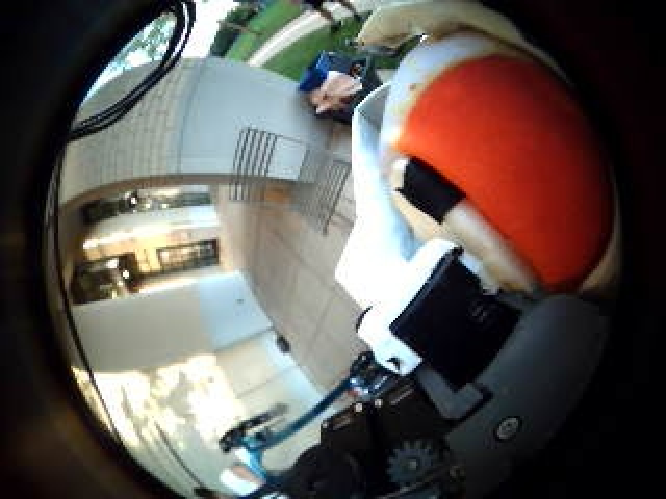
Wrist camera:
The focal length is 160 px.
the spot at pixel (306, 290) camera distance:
1.88 m
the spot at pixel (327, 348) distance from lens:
1.78 m
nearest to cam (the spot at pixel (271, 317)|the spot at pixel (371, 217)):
the spot at pixel (371, 217)
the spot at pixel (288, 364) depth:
2.43 m
